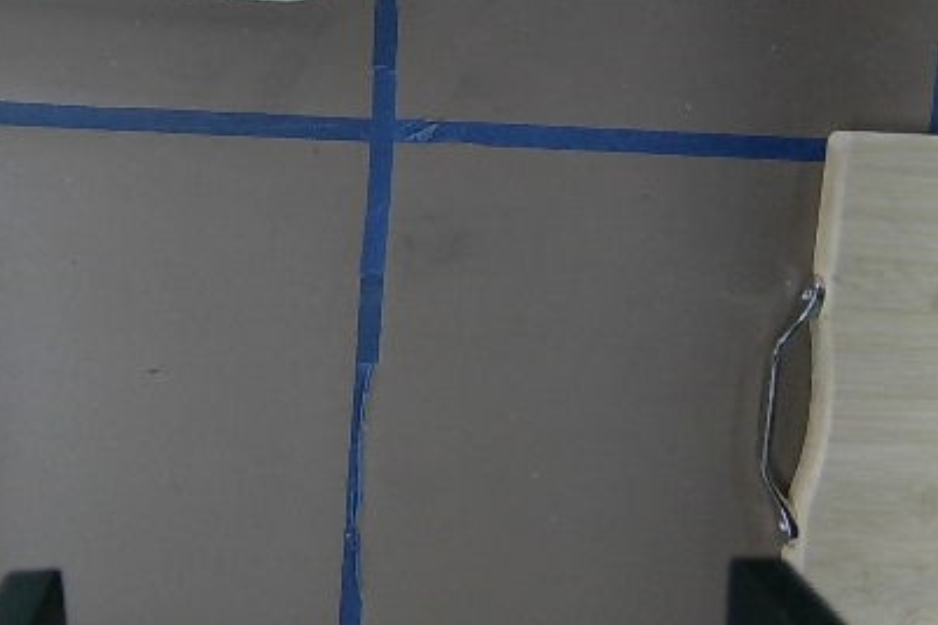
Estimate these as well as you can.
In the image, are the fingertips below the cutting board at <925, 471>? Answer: yes
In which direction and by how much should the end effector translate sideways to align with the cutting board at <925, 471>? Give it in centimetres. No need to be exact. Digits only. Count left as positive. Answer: -25
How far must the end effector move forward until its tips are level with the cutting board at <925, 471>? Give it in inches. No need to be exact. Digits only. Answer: 12
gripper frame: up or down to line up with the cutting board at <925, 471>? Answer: down
